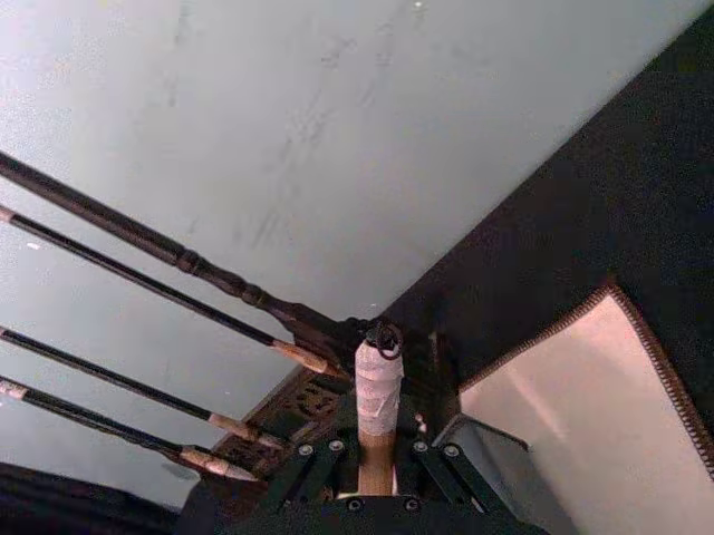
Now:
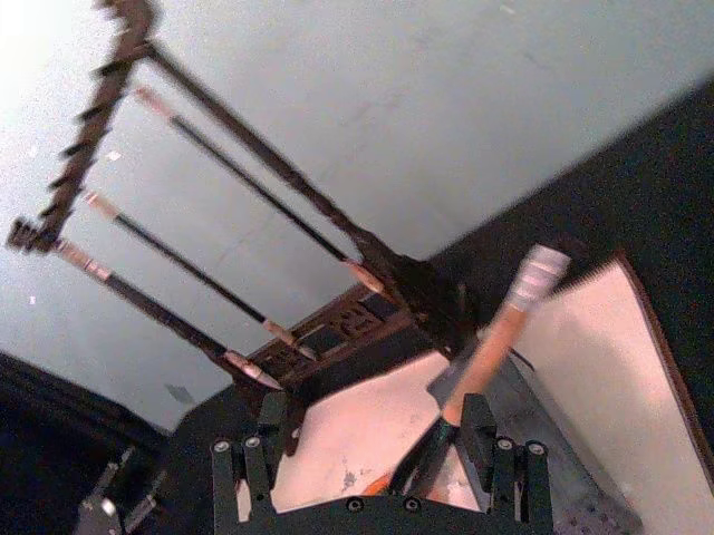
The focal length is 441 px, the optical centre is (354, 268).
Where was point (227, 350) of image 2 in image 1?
[182, 449]
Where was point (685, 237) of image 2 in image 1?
[691, 247]
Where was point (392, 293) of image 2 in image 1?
[339, 370]
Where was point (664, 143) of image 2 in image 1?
[639, 124]
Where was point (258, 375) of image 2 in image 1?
[225, 470]
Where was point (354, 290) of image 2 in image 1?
[298, 371]
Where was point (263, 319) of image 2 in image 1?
[208, 413]
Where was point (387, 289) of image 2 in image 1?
[333, 366]
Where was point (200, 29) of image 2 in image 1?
[80, 95]
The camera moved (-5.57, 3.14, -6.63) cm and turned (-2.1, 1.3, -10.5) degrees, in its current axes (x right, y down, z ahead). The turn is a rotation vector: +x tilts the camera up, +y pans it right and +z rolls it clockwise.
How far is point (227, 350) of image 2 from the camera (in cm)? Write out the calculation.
In image 1: (182, 449)
Lens distortion: small
With the camera's turn undone = (182, 449) rotated by (2.1, -1.3, 10.5) degrees = (144, 397)
Shift in x = 144 - 227 = -83 px
Pixels from centre = 144 - 354 = -210 px
Depth = (focal length * move right - pixels from centre * move ahead) / shift = (441 * (-5.57) - (-210) * (-6.63)) / (-83) = (-2456.37 - 1392.3) / (-83) = -3848.67 / (-83) = 46.4 cm
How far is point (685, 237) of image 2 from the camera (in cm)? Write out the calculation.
In image 1: (691, 247)
Lens distortion: small
With the camera's turn undone = (691, 247) rotated by (2.1, -1.3, 10.5) degrees = (675, 291)
Shift in y = 291 - 237 = 54 px
Pixels from centre = 291 - 268 = 23 px
Depth = (focal length * move down - pixels from centre * move ahead) / shift = (441 * 3.14 - 23 * (-6.63)) / 54 = (1384.74 - (-152.49)) / 54 = 1537.23 / 54 = 28.5 cm
